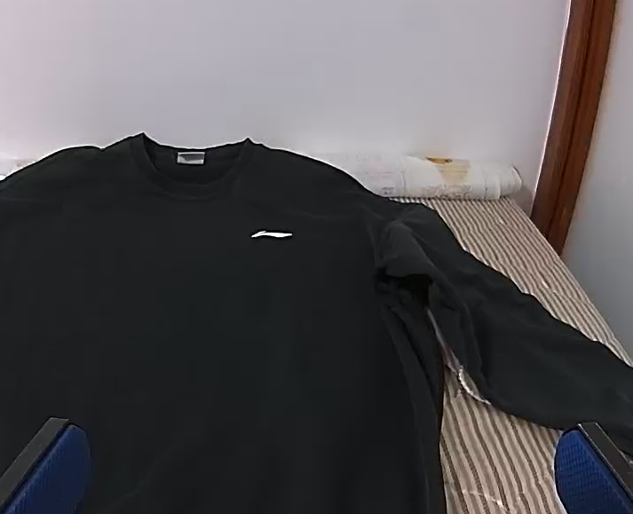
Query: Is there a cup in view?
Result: No, there isn't one.
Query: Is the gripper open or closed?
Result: It's open.
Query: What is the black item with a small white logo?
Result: It is a long-sleeved sweatshirt.
Query: What's nearer the camera in this picture, the spot at (510, 469) or the spot at (570, 365)?
Result: spot at (510, 469)
